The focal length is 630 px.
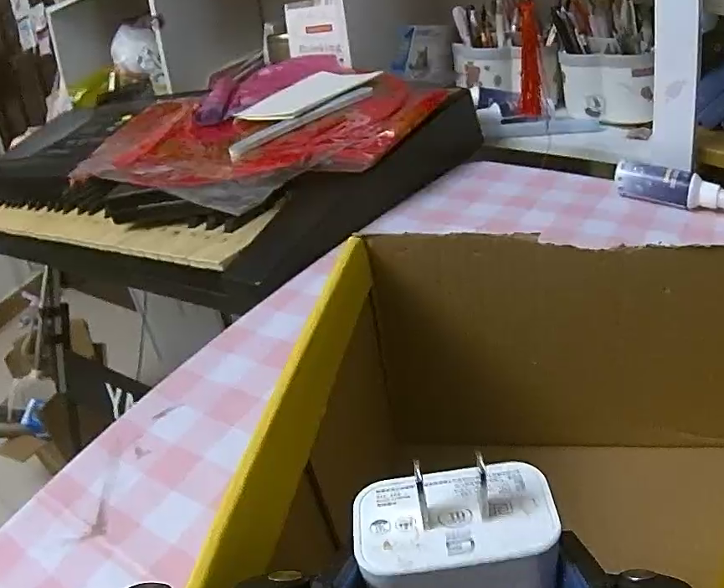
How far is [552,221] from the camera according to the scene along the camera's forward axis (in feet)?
1.673

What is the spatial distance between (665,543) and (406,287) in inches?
6.25

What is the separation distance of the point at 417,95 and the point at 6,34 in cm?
189.9

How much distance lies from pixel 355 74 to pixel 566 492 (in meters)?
0.615

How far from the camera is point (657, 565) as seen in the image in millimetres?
222

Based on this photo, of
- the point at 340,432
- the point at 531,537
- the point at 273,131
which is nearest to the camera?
the point at 531,537

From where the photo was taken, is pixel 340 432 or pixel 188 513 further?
pixel 188 513

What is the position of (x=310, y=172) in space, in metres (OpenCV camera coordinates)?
(-0.047, -0.107, 0.544)

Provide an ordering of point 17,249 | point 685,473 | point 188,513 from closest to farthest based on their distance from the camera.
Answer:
point 685,473 → point 188,513 → point 17,249

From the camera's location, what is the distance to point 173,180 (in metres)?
0.578

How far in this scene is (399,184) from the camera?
0.580 m

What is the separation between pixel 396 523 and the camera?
0.392ft

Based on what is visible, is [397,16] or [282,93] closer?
[282,93]

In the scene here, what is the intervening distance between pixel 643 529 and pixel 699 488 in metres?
0.038

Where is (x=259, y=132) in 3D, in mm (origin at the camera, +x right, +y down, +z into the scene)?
(-107, -165, 620)

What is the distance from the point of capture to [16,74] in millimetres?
1878

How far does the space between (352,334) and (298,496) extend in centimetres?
7.6

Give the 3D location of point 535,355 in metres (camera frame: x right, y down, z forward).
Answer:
(0.075, 0.026, 0.263)

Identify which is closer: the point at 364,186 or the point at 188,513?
the point at 188,513

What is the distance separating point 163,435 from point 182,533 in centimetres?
8.1

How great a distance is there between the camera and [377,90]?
2.195 feet

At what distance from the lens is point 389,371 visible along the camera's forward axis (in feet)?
0.933

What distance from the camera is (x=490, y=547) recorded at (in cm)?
11.1
